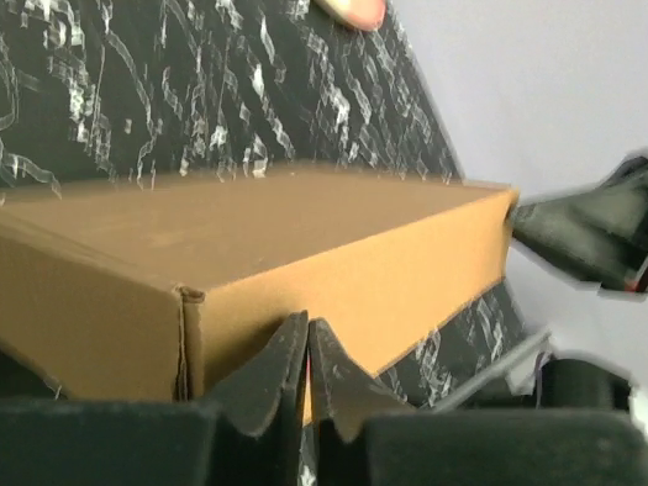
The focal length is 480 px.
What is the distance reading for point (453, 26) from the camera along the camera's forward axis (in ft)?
2.66

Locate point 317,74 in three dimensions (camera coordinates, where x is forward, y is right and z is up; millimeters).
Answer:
(566, -8, 194)

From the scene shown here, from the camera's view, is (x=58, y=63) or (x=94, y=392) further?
(x=58, y=63)

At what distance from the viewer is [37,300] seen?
0.17 meters

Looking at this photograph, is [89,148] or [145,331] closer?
[145,331]

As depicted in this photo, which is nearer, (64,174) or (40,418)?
(40,418)

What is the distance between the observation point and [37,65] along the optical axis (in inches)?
12.42

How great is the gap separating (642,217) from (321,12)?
18.83 inches

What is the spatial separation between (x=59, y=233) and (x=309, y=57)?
0.46 meters

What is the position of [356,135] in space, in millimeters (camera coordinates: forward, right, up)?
(576, 37, 127)

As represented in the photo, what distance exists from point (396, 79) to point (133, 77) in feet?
1.46

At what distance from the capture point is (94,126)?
32.9 centimetres

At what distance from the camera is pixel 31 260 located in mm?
165

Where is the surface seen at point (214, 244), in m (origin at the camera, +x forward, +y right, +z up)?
(0.159, -0.036, -0.001)

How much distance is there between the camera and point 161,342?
0.13 meters

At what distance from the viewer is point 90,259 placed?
14.2cm

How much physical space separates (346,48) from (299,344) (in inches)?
23.53

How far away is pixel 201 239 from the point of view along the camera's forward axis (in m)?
0.17

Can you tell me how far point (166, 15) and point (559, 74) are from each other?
56.5cm

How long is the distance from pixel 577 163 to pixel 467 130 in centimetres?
17.9

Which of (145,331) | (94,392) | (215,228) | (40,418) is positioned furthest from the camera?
(215,228)

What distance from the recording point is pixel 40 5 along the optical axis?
1.099ft

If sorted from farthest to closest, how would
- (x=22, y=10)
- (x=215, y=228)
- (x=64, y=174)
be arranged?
(x=22, y=10), (x=64, y=174), (x=215, y=228)
